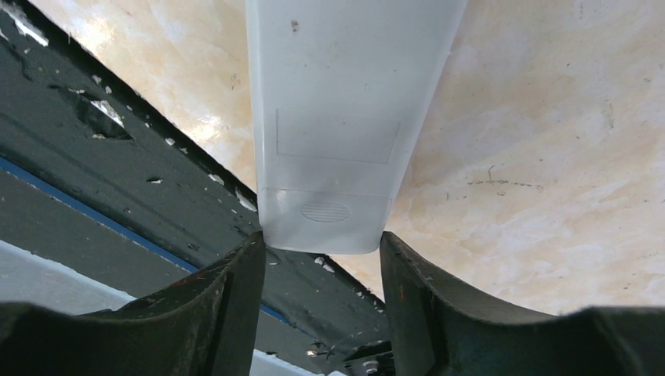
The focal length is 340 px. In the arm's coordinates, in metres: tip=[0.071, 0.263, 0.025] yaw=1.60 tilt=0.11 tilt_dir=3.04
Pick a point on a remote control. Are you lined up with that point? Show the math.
Remote control: pixel (337, 102)
Spot straight below the gripper: (323, 237)
Gap right in the picture ≈ 0.005 m
Gap up in the picture ≈ 0.069 m
Picture right, in the arm's axes = (cos(yaw), sin(yaw)) = (cos(1.60), sin(1.60)) = (-0.029, 1.000)
Picture up, in the arm's axes = (-sin(yaw), cos(yaw)) = (-1.000, -0.029)
Move = gap right × picture right + gap up × picture up = 0.005 × (-0.029, 1.000) + 0.069 × (-1.000, -0.029) = (-0.069, 0.003) m
Target = tip + move = (0.071, 0.263) + (-0.069, 0.003) = (0.002, 0.266) m
Length of the move = √((-0.069)² + 0.003²) = 0.069 m
Lined up (within 0.02 m)? 0.069 ≥ 0.02, so no
